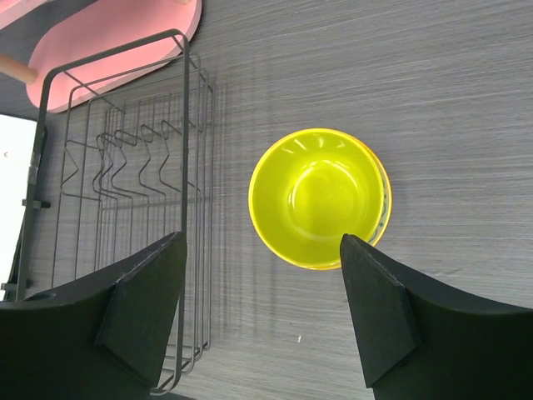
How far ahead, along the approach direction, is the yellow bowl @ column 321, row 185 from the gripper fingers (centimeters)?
about 12.9 centimeters
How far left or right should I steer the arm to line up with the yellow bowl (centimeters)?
right 5.3 centimeters
